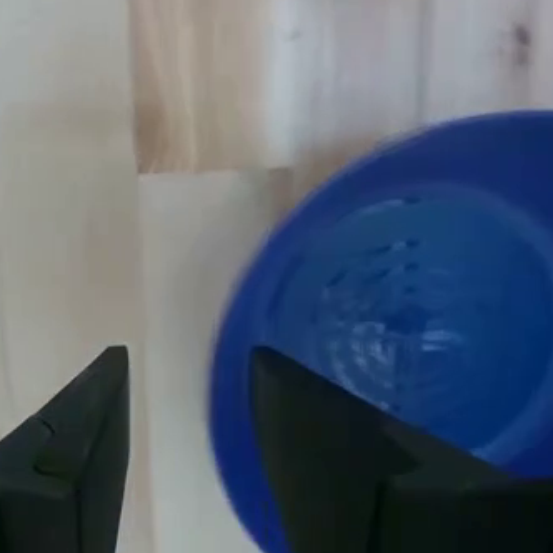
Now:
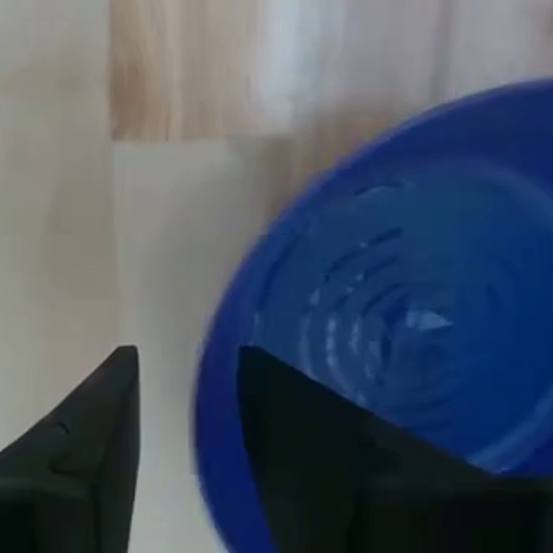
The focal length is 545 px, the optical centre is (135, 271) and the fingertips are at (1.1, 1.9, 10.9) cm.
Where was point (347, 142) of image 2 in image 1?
[340, 169]
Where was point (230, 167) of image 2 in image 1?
[242, 195]
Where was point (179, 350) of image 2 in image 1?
[194, 354]
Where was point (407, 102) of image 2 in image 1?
[388, 133]
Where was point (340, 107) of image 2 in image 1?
[332, 140]
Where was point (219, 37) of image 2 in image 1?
[226, 82]
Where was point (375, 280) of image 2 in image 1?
[375, 289]
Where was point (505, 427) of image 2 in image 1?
[497, 422]
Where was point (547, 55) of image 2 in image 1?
[511, 93]
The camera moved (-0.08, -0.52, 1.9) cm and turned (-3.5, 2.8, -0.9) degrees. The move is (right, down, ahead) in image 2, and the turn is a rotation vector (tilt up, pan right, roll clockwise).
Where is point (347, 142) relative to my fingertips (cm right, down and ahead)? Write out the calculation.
Same point in image 1: (340, 169)
Lens distortion: small
Corrected for the turn = (340, 169) rotated by (3.5, -2.8, 0.9) degrees = (314, 139)
Disparity in x = 314 − 347 = -33 px
Pixels from centre = 314 − 135 = 179 px
Depth = (focal length × move right − pixels from centre × move ahead) / disparity = (545 × (-0.08) − 179 × 1.9) / (-33) = (-43.6 − 340.1) / (-33) = -383.7 / (-33) = 11.6 cm
Right of the camera = (x − centre x) × depth / focal length = (347 − 135) × 11.6 / 545 = 4.5 cm
Down from the camera = (y − centre y) × depth / focal length = (142 − 271) × 11.6 / 545 = -2.7 cm
From the fingertips = (right, down, depth) − fingertips = (4.5, -2.7, 11.6) − (1.1, 1.9, 10.9) = (3.4, -4.6, 0.7) cm
Between the fingers? no
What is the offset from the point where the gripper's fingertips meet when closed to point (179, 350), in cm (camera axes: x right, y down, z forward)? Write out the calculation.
Same point in image 1: (194, 354)
Lens distortion: small
Corrected for the turn = (194, 354) rotated by (3.5, -2.8, 0.9) degrees = (166, 321)
Disparity in y = 321 − 350 = -29 px
Pixels from centre = 321 − 271 = 50 px
Depth = (focal length × move down − pixels from centre × move ahead) / disparity = (545 × (-0.52) − 50 × 1.9) / (-29) = (-283.4 − 95) / (-29) = -378.4 / (-29) = 13.0 cm
Right of the camera = (x − centre x) × depth / focal length = (179 − 135) × 13.0 / 545 = 1.0 cm
Down from the camera = (y − centre y) × depth / focal length = (350 − 271) × 13.0 / 545 = 1.9 cm
From the fingertips = (right, down, depth) − fingertips = (1.0, 1.9, 13.0) − (1.1, 1.9, 10.9) = (-0.1, 0.0, 2.1) cm
Between the fingers? no
